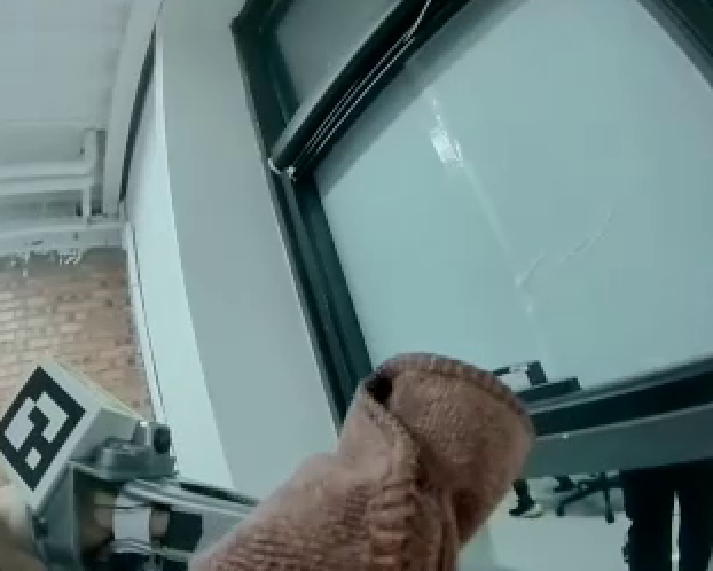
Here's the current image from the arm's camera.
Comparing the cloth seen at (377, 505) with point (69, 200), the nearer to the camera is the cloth seen at (377, 505).
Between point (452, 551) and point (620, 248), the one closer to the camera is point (452, 551).
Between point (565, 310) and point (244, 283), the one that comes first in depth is point (565, 310).
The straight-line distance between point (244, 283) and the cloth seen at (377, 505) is 83.3 cm.
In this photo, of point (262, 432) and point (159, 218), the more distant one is point (159, 218).
